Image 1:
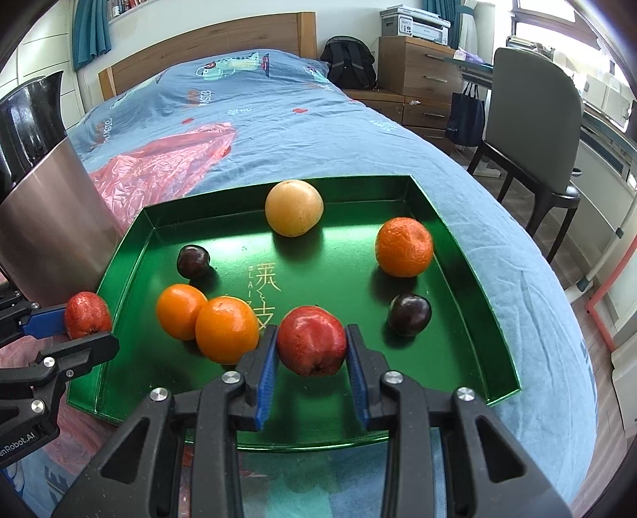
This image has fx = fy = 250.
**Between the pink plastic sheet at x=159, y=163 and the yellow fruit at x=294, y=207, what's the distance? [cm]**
33.7 cm

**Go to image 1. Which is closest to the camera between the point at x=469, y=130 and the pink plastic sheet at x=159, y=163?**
The pink plastic sheet at x=159, y=163

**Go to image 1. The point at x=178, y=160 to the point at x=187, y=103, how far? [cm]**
73.3 cm

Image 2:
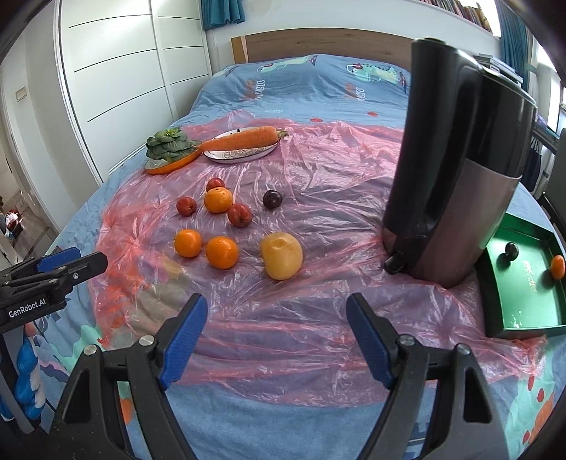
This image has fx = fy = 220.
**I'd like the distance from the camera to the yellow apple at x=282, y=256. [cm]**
22.3 cm

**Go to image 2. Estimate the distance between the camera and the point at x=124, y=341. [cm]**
19.0 cm

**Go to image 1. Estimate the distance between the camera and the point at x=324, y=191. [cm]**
23.6 cm

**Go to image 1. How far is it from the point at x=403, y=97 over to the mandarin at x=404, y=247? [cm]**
152.0 cm

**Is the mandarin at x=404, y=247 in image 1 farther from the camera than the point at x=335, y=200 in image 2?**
No

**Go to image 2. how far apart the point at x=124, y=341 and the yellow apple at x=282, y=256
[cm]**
21.6 cm

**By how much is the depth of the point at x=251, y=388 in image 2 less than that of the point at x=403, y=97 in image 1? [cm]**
100.2 cm

